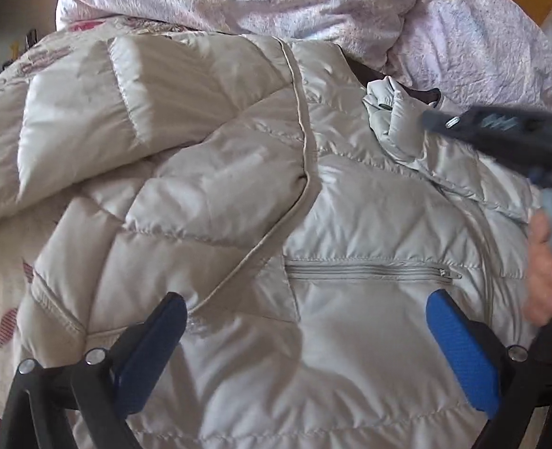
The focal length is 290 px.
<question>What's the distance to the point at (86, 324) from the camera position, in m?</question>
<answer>Somewhere near 0.115 m.</answer>
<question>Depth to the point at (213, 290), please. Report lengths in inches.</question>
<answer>Around 5.8 in.</answer>
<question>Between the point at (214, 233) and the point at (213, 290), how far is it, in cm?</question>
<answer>About 3.2 cm.</answer>
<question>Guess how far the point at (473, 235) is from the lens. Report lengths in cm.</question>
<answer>Approximately 20.1 cm.</answer>
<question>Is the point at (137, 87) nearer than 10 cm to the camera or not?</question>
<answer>no</answer>
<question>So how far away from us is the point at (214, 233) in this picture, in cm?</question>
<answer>16.0 cm, roughly.</answer>
